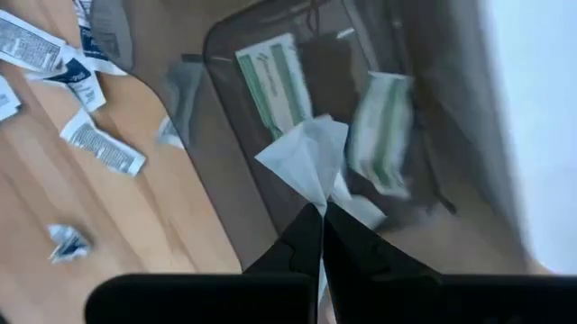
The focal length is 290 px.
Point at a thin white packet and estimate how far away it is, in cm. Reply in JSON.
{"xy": [31, 49], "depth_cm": 19.7}
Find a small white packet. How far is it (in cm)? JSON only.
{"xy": [119, 157], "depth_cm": 22.3}
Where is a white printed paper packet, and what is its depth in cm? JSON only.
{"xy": [99, 63], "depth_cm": 19.8}
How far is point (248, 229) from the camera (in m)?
0.227
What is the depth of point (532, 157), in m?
0.182
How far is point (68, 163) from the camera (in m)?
0.231
